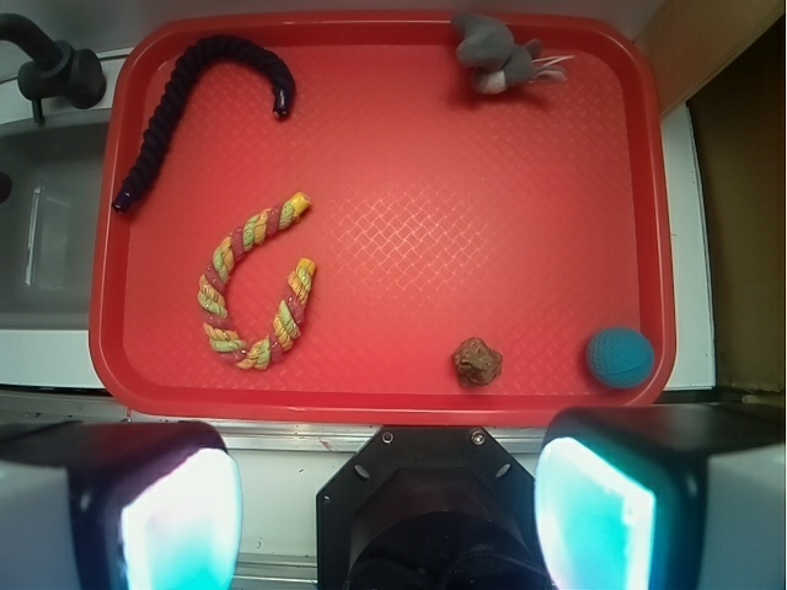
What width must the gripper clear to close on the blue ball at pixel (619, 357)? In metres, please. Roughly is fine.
0.04
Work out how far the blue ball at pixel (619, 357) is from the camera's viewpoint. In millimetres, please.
258
